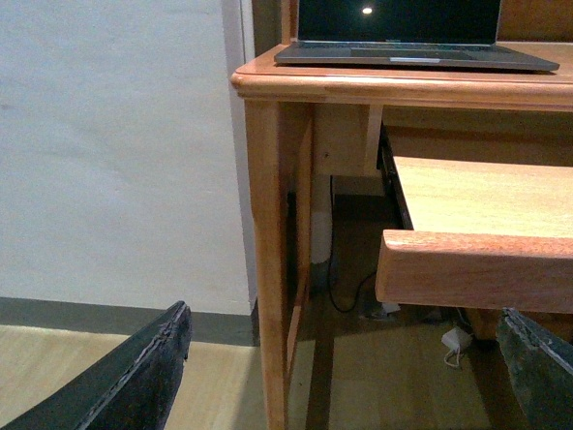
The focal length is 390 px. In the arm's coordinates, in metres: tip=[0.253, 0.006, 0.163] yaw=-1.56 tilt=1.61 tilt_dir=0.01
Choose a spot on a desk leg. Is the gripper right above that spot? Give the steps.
Desk leg: at (269, 291)
Spot straight below the gripper: below the image
Error right in the image ~ -0.060 m
Error up in the image ~ 0.366 m
Image right, in the arm's axes = (cos(yaw), sin(yaw)) = (cos(-1.56), sin(-1.56)) = (0.011, -1.000)
Image up, in the arm's axes = (-sin(yaw), cos(yaw)) = (1.000, 0.011)
Move = error right * image right + error up * image up = -0.060 * (0.011, -1.000) + 0.366 * (1.000, 0.011) = (0.365, 0.064) m
Target = tip + move = (0.253, 0.006) + (0.365, 0.064) = (0.618, 0.070) m
Distance to move = sqrt(0.365**2 + 0.064**2) = 0.371 m
Lined up (within 0.02 m)? 0.371 >= 0.02, so no
